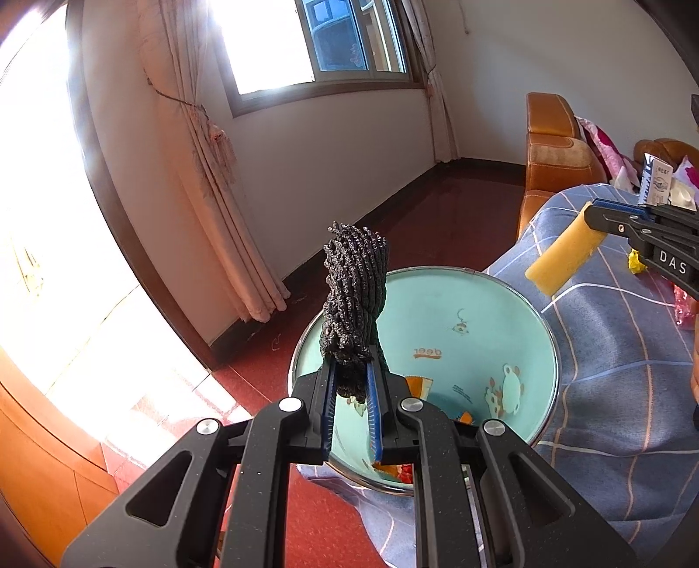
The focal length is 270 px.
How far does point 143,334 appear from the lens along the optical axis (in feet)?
4.428

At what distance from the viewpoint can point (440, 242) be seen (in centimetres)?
145.0

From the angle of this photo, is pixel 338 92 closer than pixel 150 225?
No

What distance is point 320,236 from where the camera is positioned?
53.26 inches

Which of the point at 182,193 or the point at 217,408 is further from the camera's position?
the point at 217,408

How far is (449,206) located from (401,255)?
706mm

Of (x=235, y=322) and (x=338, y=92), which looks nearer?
(x=235, y=322)

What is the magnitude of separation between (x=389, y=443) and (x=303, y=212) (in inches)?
48.98

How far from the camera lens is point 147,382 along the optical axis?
1022mm

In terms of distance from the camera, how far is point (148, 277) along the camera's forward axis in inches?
27.89

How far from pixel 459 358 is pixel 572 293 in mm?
169

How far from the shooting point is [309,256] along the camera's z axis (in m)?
1.332

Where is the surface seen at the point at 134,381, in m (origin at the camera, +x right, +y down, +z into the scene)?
(-1.164, 0.507, 1.043)

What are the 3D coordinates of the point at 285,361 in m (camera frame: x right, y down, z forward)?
(-0.247, 0.286, 0.988)

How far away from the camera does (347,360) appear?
11.0 cm

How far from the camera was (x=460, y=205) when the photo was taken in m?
1.768

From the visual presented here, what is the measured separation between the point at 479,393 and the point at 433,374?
7.3cm

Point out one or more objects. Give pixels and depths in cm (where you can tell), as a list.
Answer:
- black foam net sleeve (356,288)
- red floor (323,520)
- teal cartoon-printed basin (519,306): 21.5 cm
